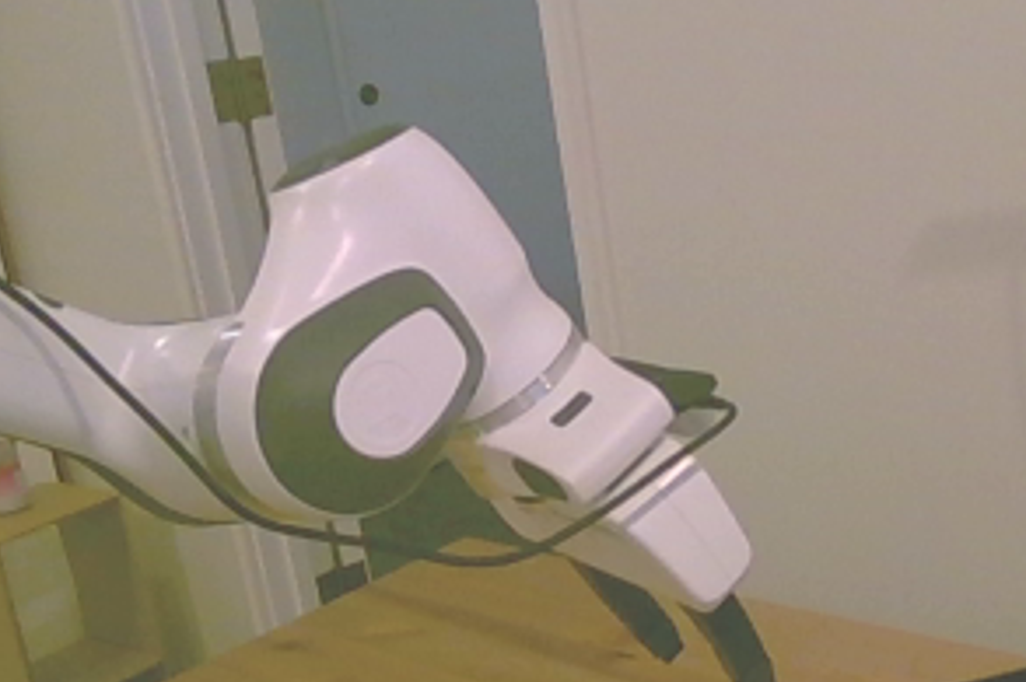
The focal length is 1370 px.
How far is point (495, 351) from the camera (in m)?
0.619
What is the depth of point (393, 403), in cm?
55.9
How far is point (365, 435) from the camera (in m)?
0.550
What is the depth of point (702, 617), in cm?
67.6
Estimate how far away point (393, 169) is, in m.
0.589
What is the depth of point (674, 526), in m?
0.616
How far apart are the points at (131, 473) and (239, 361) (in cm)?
10.4
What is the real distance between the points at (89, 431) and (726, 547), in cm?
28.6
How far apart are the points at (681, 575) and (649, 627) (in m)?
0.171
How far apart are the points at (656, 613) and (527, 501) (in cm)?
14.5
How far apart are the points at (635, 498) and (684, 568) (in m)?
0.040
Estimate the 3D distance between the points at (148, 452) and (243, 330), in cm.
8.4
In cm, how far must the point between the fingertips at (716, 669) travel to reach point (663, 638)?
4.2
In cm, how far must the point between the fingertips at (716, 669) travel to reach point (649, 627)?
4.7
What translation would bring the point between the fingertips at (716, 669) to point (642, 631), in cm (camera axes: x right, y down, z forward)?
-4.1, -1.8, 1.8
